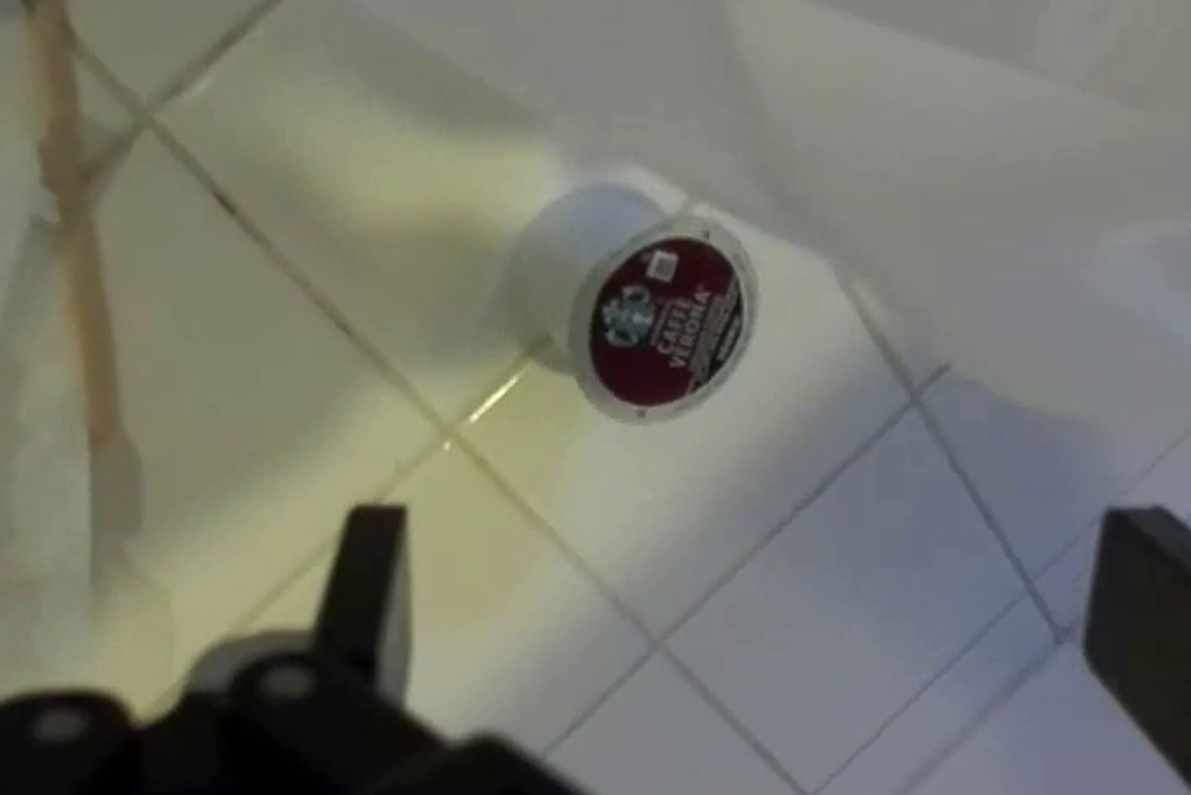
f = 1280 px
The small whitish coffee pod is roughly 4.8 cm across.
